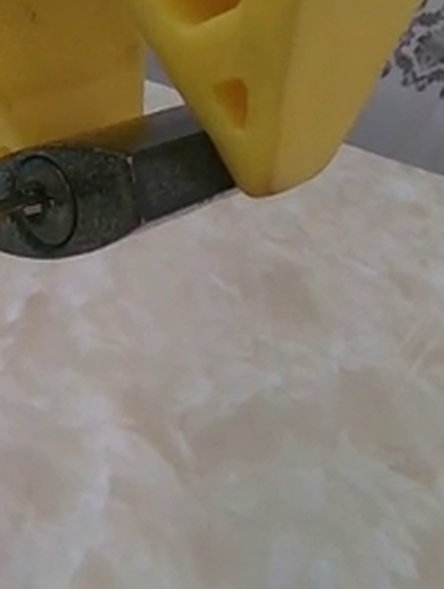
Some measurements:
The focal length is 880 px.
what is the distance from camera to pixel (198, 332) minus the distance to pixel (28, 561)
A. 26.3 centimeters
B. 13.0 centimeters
B. 13.0 centimeters
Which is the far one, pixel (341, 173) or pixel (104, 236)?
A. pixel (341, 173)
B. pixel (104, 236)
A. pixel (341, 173)
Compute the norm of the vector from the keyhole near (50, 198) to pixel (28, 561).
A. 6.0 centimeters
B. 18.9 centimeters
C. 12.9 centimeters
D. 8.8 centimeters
B. 18.9 centimeters
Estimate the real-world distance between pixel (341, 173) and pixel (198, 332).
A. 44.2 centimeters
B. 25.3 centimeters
B. 25.3 centimeters
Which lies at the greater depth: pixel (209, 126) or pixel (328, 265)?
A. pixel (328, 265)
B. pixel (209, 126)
A. pixel (328, 265)
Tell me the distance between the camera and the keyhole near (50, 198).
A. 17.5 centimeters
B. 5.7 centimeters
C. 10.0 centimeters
C. 10.0 centimeters
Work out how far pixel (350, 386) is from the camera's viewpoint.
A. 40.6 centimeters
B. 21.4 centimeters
A. 40.6 centimeters
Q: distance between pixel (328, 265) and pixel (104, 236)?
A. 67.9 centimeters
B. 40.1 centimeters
B. 40.1 centimeters
